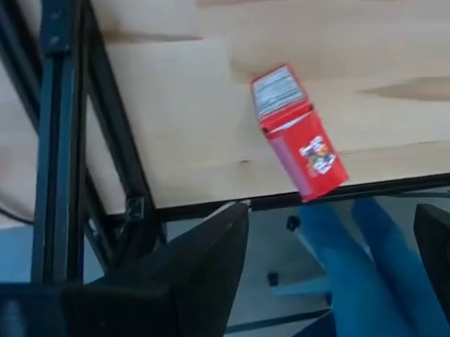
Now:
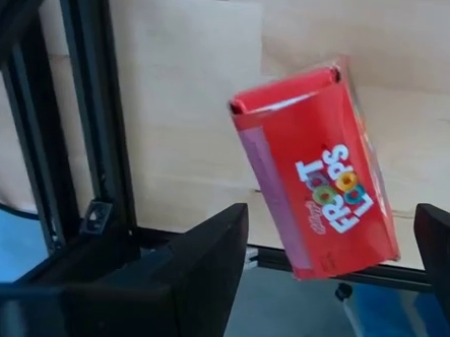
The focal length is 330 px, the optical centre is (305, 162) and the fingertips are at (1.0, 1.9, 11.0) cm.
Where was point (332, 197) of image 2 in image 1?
[318, 159]
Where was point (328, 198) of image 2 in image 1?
[316, 160]
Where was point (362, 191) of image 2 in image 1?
[329, 153]
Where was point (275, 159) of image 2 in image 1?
[290, 149]
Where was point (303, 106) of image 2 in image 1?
[299, 123]
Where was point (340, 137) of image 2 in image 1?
[317, 132]
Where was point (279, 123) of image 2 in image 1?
[290, 133]
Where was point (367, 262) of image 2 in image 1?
[336, 184]
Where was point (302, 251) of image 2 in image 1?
[307, 186]
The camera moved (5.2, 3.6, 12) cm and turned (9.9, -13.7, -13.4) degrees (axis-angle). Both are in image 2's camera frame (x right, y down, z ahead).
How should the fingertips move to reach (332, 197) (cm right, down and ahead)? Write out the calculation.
Match in image 1: (318, 159)
Lens distortion: small
Corrected for the turn = (318, 159) rotated by (-9.9, 13.7, 13.4) degrees = (393, 230)
Parallax in x = 393 - 332 = 61 px
Pixels from centre = 393 - 305 = 88 px
Depth = (focal length * move right - pixels from centre * move ahead) / parallax = (330 * 5.2 - 88 * 12) / 61 = (1716 - 1056) / 61 = 660 / 61 = 10.8 cm
Right of the camera = (x - centre x) * depth / focal length = (332 - 305) * 10.8 / 330 = 0.9 cm
Down from the camera = (y - centre y) * depth / focal length = (197 - 162) * 10.8 / 330 = 1.1 cm
From the fingertips = (right, down, depth) - fingertips = (0.9, 1.1, 10.8) - (1.0, 1.9, 11.0) = (-0.1, -0.8, -0.2) cm
Between the fingers? yes
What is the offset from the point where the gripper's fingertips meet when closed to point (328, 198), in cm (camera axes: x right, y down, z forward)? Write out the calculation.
Match in image 1: (316, 160)
Lens distortion: small
Corrected for the turn = (316, 160) rotated by (-9.9, 13.7, 13.4) degrees = (391, 231)
Parallax in x = 391 - 328 = 63 px
Pixels from centre = 391 - 305 = 86 px
Depth = (focal length * move right - pixels from centre * move ahead) / parallax = (330 * 5.2 - 86 * 12) / 63 = (1716 - 1032) / 63 = 684 / 63 = 10.9 cm
Right of the camera = (x - centre x) * depth / focal length = (328 - 305) * 10.9 / 330 = 0.8 cm
Down from the camera = (y - centre y) * depth / focal length = (198 - 162) * 10.9 / 330 = 1.2 cm
From the fingertips = (right, down, depth) - fingertips = (0.8, 1.2, 10.9) - (1.0, 1.9, 11.0) = (-0.2, -0.7, -0.1) cm
Between the fingers? yes
